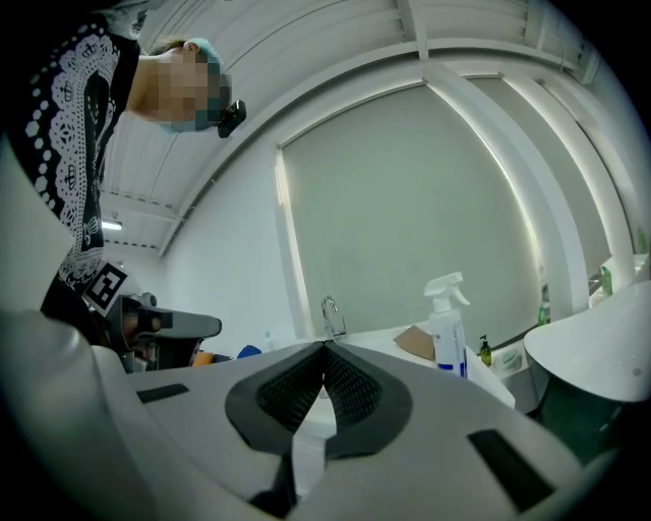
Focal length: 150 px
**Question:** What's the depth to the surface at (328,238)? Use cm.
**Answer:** about 101.1 cm

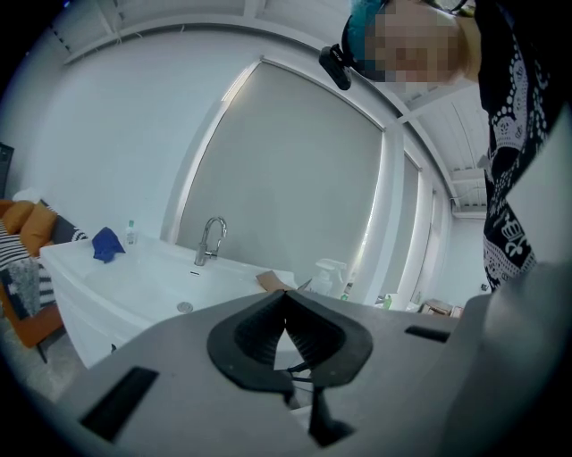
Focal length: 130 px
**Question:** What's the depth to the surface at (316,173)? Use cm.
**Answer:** about 101.7 cm

